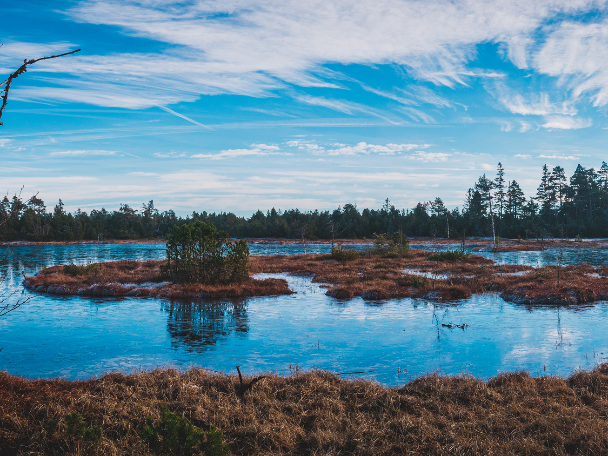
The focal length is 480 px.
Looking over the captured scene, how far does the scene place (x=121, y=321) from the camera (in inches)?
705

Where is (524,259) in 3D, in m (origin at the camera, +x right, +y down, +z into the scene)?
(18.56, 2.68, 38.23)

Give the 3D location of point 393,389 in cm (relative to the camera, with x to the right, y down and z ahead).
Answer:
(164, 289, 844)

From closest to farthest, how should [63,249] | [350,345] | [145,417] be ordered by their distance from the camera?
1. [145,417]
2. [350,345]
3. [63,249]

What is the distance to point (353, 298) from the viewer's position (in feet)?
71.2

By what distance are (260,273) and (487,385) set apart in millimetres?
23629

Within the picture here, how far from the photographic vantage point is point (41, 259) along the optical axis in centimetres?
4800

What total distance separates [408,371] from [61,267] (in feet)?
101

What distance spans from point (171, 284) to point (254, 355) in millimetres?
13860

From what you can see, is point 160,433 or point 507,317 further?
point 507,317

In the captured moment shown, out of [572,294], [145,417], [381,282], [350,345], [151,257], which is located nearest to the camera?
[145,417]

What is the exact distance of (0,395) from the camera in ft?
25.1

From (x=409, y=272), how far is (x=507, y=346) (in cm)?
1756

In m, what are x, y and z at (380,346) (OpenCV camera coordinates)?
(2.15, 3.24, 12.92)

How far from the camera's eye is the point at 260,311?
19.0 meters

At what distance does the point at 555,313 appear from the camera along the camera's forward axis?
16.6 m

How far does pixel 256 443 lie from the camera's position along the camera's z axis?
646 centimetres

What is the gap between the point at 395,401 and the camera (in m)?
7.77

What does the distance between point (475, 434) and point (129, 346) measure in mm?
10611

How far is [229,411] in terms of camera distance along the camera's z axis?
7507mm

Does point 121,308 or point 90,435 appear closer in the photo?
point 90,435

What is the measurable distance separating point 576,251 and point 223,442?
4988cm

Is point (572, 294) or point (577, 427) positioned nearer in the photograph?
point (577, 427)
